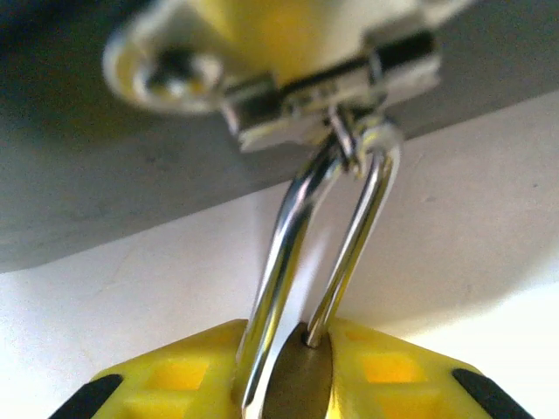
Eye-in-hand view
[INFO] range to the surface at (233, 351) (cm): 7.3
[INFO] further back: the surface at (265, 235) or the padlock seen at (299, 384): surface at (265, 235)
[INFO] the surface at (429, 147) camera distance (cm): 9.1
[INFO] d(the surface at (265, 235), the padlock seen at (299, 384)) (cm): 4.0
